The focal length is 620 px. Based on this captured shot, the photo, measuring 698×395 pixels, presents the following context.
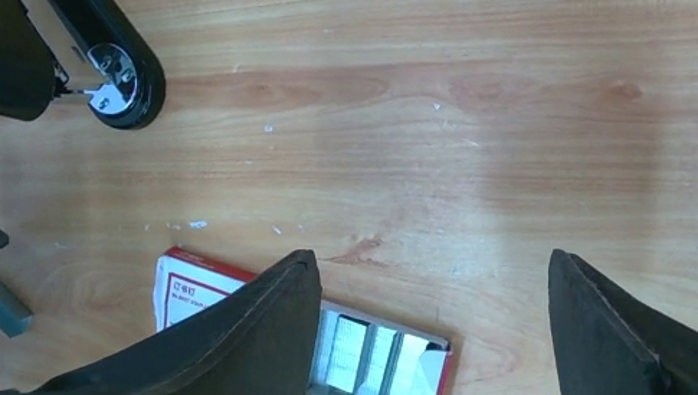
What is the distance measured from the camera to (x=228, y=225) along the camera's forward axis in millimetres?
262

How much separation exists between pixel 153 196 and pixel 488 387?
0.526ft

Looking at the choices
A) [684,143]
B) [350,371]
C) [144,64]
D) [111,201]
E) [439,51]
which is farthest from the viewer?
[111,201]

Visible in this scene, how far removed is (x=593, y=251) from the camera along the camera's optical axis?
7.87 inches

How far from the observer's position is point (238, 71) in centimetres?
24.9

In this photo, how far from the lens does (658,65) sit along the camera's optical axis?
0.599 ft

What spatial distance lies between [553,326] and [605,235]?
7.7cm

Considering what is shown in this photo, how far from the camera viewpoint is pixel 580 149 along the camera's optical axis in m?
0.197

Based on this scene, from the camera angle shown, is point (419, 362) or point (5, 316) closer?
point (419, 362)

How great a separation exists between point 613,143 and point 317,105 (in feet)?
0.356

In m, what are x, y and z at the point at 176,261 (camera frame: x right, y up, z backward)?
(-0.069, -0.026, -0.262)

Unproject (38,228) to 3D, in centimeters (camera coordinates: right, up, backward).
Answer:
(-14.3, -1.4, -30.8)

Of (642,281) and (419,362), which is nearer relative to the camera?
(642,281)

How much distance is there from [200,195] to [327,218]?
0.058 meters

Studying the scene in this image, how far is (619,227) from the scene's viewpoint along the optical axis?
0.195 meters

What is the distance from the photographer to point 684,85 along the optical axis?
0.180m

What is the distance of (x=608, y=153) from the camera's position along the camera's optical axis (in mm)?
193

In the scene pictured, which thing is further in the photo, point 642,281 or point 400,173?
point 400,173

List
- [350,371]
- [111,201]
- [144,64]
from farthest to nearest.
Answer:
[111,201]
[144,64]
[350,371]

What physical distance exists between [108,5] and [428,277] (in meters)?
0.170

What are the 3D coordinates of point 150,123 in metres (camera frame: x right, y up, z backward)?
(-0.081, 0.031, -0.270)

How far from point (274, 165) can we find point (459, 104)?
0.079 m

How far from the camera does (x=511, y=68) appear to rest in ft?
0.665
